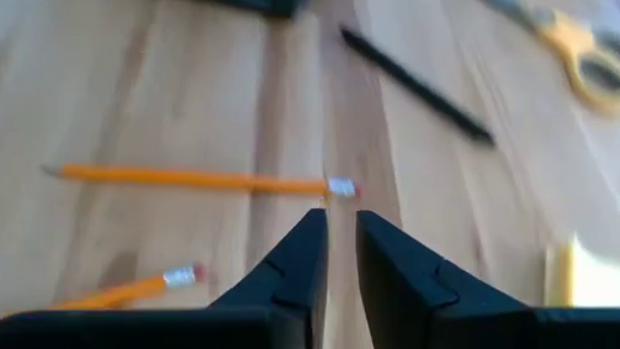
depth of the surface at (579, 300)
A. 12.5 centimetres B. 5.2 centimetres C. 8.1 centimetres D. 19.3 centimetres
D
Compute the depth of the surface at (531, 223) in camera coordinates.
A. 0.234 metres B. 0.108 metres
A
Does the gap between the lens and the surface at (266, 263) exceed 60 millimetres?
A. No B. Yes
B
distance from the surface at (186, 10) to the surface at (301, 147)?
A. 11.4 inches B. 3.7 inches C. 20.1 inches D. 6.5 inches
D
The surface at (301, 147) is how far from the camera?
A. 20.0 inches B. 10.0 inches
B
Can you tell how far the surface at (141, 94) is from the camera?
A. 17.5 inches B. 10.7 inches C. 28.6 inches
B
